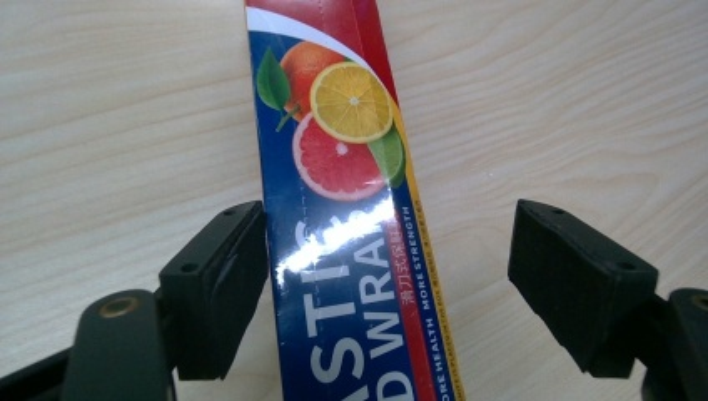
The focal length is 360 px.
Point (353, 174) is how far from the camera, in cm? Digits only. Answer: 9.3
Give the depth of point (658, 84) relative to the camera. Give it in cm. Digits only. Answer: 24.1
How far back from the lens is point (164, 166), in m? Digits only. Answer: 0.155
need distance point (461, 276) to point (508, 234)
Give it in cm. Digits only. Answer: 3.5
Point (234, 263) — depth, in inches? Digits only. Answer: 2.9
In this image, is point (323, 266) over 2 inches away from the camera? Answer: Yes
